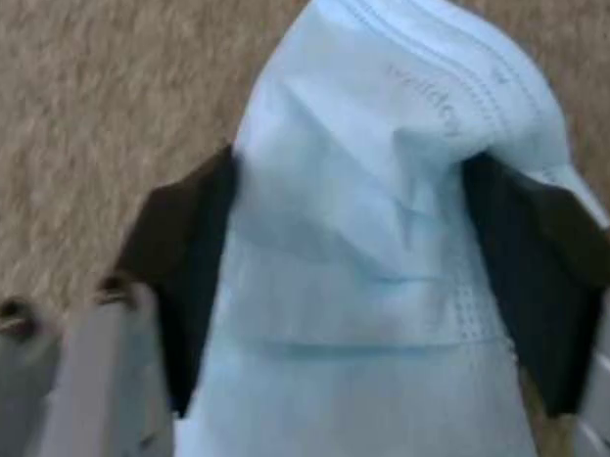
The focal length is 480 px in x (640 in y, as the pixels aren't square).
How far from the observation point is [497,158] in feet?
0.378

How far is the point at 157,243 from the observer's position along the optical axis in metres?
0.092

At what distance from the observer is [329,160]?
12.6cm

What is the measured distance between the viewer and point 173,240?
9.3 centimetres

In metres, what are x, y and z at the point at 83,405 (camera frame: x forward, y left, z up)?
(0.065, 0.030, -0.018)

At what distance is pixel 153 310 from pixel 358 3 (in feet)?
0.296

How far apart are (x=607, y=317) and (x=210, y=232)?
7.8 cm

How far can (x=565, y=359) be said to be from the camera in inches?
3.43

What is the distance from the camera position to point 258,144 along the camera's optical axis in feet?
0.427

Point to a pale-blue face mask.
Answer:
(386, 224)

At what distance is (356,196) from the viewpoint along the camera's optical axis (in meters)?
0.122

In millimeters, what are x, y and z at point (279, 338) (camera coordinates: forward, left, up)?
(129, 7, -22)

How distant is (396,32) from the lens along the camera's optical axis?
13.1 centimetres

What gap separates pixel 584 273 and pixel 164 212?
0.082 m

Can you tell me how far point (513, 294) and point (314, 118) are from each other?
60 mm
